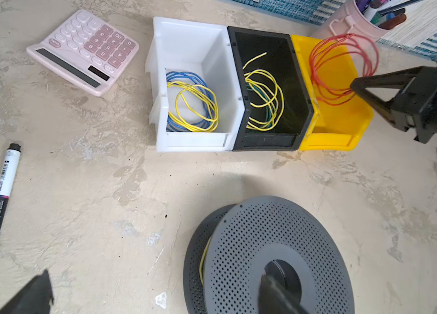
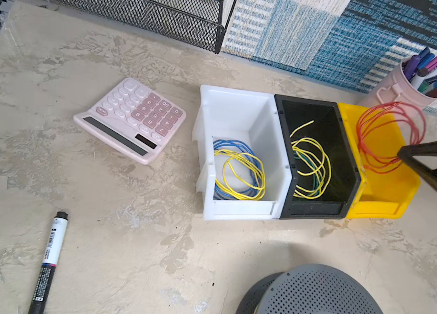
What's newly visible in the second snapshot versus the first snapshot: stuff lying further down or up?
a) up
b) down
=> a) up
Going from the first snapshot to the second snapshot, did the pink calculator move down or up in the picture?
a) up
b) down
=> b) down
